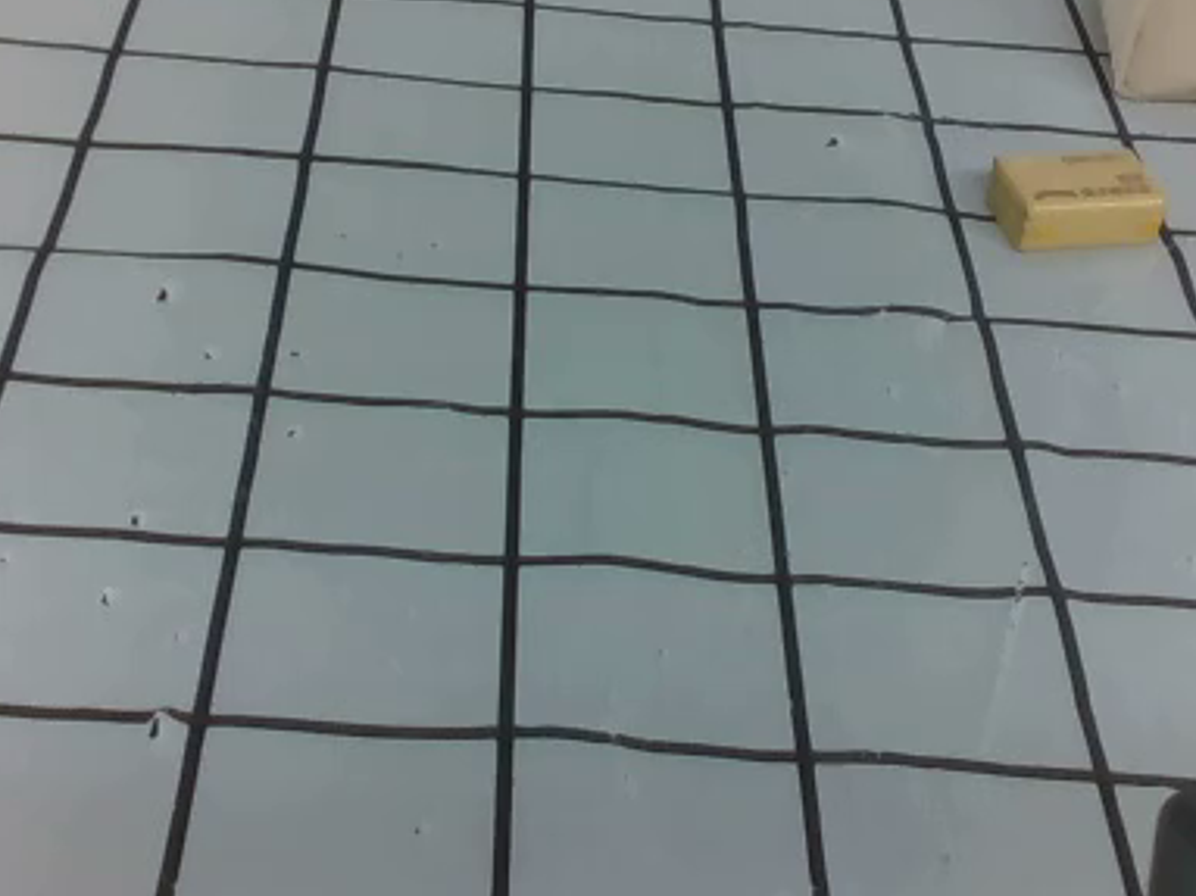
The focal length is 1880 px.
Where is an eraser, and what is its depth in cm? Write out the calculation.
Location: (1047, 198)
Edges: (991, 203), (1162, 196)
Size in the image = √((1162 - 991)² + (203 - 196)²) = 171 px
Actual size ≈ 3.6 cm
Distance = focal length · actual size / size in the image = 1880 · 3.6 / 171 = 39.6 cm
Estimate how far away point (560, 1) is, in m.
0.475
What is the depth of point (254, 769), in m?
0.290
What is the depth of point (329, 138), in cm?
41.9
